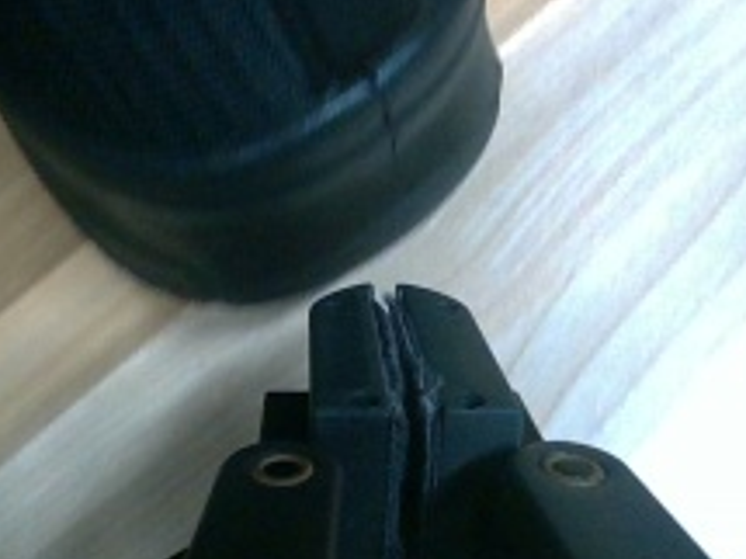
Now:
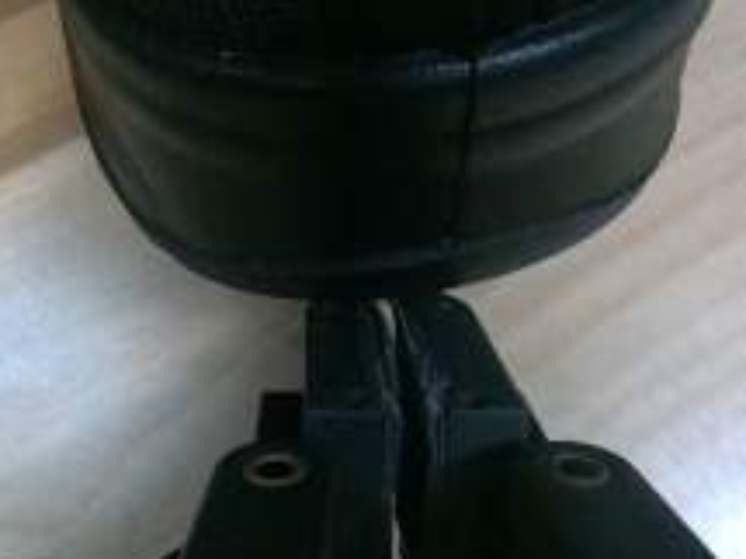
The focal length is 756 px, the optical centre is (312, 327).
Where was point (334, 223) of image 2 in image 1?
moved
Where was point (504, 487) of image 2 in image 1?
on the gripper
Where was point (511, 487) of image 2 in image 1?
on the gripper
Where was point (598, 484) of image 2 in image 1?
on the gripper
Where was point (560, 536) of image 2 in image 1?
on the gripper
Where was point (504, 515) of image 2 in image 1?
on the gripper
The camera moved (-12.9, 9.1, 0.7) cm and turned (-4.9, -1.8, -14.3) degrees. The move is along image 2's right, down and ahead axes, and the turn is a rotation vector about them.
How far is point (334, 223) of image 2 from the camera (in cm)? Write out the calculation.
Same point in image 1: it moved, so can't triangulate
Depth by eye: about 7.2 cm
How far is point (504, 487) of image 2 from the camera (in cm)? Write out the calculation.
Same point in image 1: it moves with the camera, so can't triangulate
Depth by eye: about 7.5 cm
